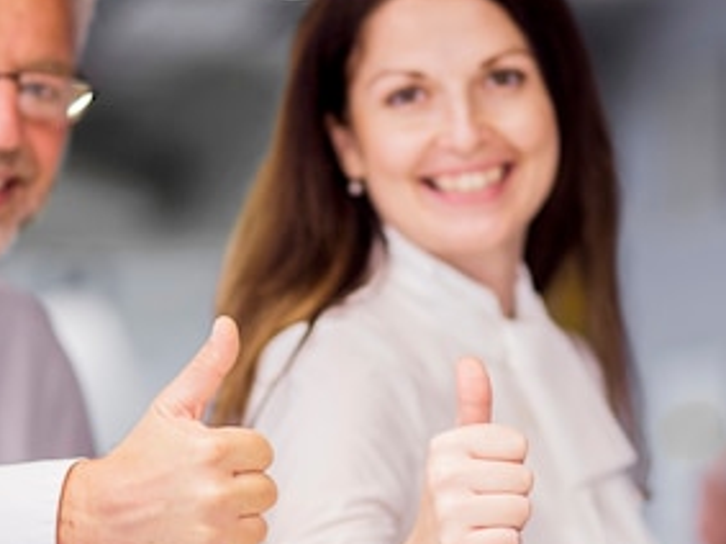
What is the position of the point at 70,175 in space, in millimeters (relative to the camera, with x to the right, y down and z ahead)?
(-328, -108, 2882)

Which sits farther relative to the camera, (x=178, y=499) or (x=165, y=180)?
(x=165, y=180)

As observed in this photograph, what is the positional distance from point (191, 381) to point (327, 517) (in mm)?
383

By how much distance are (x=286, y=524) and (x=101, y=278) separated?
49 cm

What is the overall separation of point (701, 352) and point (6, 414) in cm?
792

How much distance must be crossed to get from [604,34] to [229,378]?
868 centimetres

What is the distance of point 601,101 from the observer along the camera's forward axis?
9.39 feet

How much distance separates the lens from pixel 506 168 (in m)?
2.76

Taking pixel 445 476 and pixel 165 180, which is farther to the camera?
pixel 165 180

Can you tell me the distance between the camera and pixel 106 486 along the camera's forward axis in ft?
7.27

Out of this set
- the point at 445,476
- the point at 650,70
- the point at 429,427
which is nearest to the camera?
the point at 445,476

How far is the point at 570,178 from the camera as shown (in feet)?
9.37

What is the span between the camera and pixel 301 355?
8.73 ft

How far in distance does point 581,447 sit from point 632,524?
0.35 ft

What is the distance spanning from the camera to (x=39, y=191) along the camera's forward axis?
279cm

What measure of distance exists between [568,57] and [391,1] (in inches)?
8.2

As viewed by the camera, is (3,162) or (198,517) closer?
(198,517)

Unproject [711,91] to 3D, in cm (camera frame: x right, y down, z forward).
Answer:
(144, -74, 1059)

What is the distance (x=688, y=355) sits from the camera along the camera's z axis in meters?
10.7

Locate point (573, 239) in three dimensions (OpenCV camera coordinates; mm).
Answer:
(237, -36, 2893)

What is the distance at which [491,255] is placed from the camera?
9.19 feet

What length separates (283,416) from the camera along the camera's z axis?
263cm

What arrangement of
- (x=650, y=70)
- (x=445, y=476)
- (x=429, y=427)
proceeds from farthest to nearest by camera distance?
(x=650, y=70) → (x=429, y=427) → (x=445, y=476)
